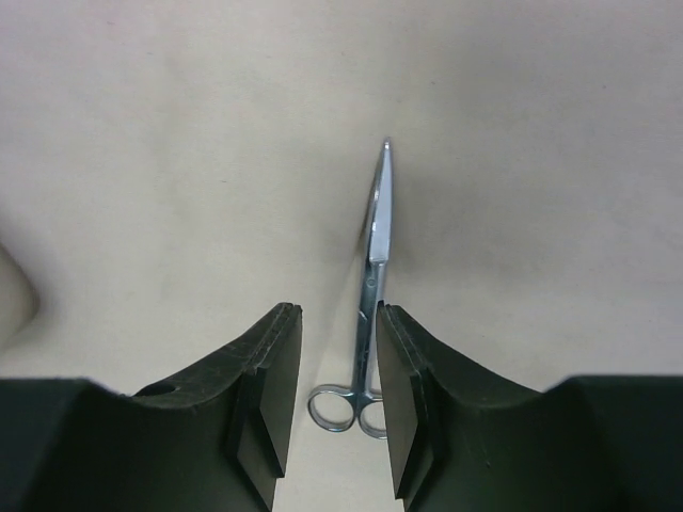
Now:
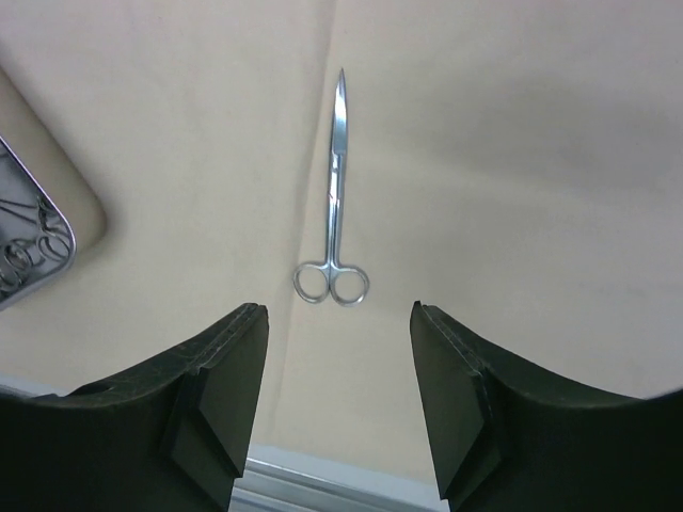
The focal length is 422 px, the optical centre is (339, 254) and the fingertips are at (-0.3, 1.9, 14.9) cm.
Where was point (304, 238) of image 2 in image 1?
[326, 356]
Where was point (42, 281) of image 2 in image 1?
out of view
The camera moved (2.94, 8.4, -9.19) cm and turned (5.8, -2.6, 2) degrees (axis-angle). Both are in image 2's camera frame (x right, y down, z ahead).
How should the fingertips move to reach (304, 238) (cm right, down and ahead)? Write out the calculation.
Same point in image 1: (326, 356)
Lens distortion: small
Without the rotation = (326, 356) rotated by (-5.8, 2.6, -2) degrees = (349, 403)
Disparity in y = 403 - 238 = 165 px
Pixels from centre = 403 - 254 = 149 px
Depth = (focal length * move down - pixels from centre * move ahead) / disparity = (422 * 8.4 - 149 * (-9.19)) / 165 = (3544.8 - (-1369.31)) / 165 = 4914.11 / 165 = 29.8 cm
Right of the camera = (x - centre x) * depth / focal length = (304 - 339) * 29.8 / 422 = -2.5 cm
Down from the camera = (y - centre y) * depth / focal length = (238 - 254) * 29.8 / 422 = -1.1 cm
Offset = (right, down, depth) - fingertips = (-2.5, -1.1, 29.8) - (-0.3, 1.9, 14.9) = (-2.2, -3.0, 14.9) cm
Is that point where the fingertips would close? no
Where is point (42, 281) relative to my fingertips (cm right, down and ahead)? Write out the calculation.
Same point in image 1: out of view, so can't triangulate
Depth ~ 29.7 cm
Right of the camera ~ -21.2 cm
Down from the camera ~ 1.9 cm
Offset = (right, down, depth) - fingertips = (-21.2, 1.9, 29.7) - (-0.3, 1.9, 14.9) = (-20.9, 0.0, 14.8) cm
Is that point where the fingertips would close? no
